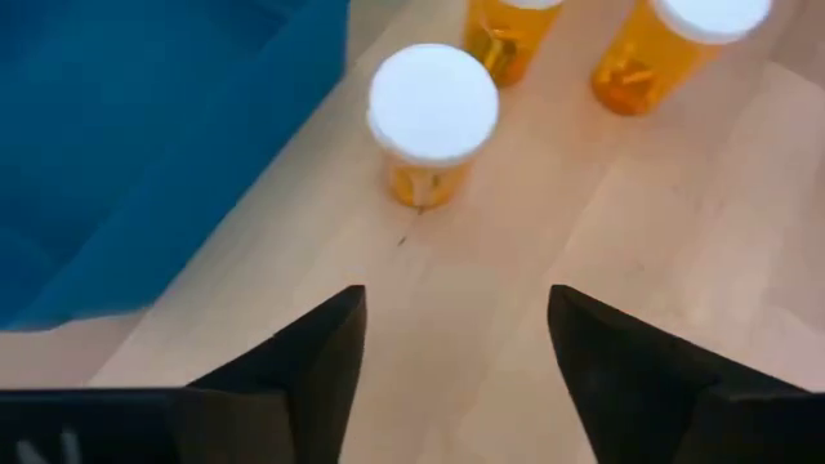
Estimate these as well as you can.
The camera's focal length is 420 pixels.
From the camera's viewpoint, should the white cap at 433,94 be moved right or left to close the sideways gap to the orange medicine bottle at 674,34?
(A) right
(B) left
(A)

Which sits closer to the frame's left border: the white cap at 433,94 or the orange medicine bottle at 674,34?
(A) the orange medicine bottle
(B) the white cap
(B)

